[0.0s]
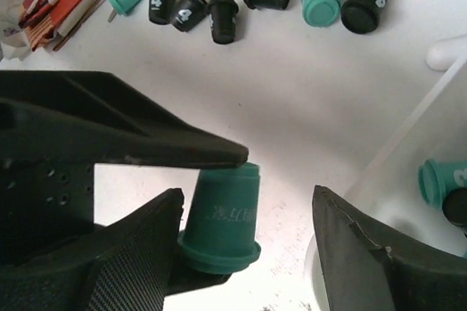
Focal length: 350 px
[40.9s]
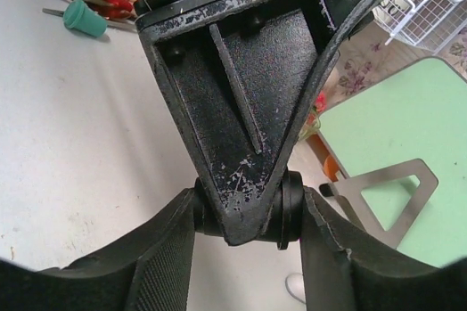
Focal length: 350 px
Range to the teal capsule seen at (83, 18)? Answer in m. 0.415
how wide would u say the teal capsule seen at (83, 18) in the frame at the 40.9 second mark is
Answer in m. 0.030
